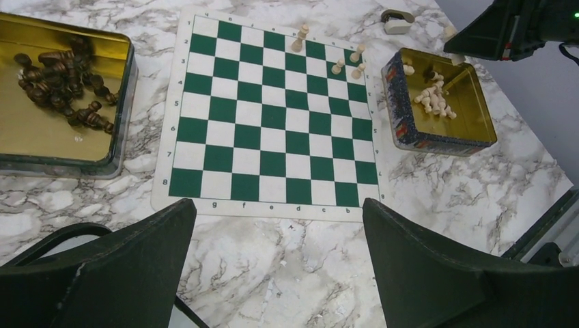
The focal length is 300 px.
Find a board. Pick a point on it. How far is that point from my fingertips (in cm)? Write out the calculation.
Where the fingertips would meet: at (278, 205), depth ≈ 14.9 cm
Board: at (270, 147), depth ≈ 42.2 cm
Forward = object depth − fingertip depth = 42.2 − 14.9 = 27.3 cm
Right of the fingertips ≈ -2.4 cm
Down from the fingertips ≈ -4.8 cm
Straight-line distance = √(forward² + right² + down²) = √(27.3² + (-2.4)² + (-4.8)²) = 27.8 cm
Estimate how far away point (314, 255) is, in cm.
38.8
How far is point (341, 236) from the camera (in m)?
0.409
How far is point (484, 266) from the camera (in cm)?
6.5
